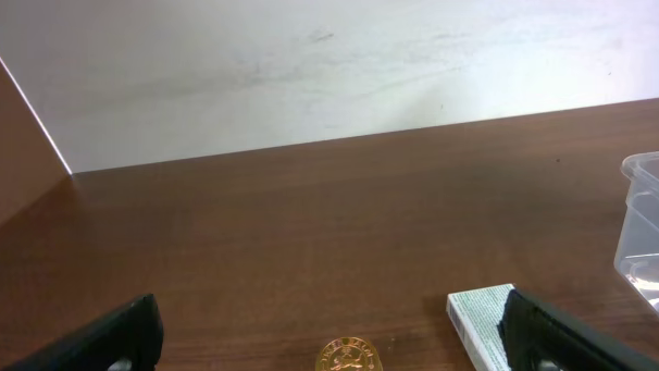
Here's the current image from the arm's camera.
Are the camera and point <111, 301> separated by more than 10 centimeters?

yes

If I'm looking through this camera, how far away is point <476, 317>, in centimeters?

about 24.8 centimeters

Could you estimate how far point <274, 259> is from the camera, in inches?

about 14.8 inches

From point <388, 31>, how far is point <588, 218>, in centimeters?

about 37.1 centimeters

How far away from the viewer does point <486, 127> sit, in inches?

about 22.5 inches

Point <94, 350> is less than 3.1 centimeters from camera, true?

no

